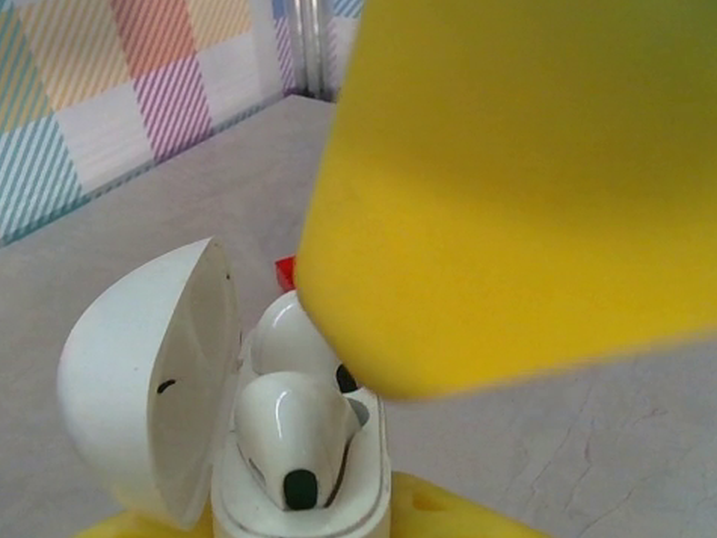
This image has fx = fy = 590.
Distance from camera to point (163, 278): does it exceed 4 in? no
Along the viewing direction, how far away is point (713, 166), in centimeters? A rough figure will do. 3 cm
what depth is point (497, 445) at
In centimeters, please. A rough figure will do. 31 cm
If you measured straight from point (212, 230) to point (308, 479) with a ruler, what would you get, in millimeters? 446 mm
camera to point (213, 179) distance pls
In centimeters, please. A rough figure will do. 56 cm
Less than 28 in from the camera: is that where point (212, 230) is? yes
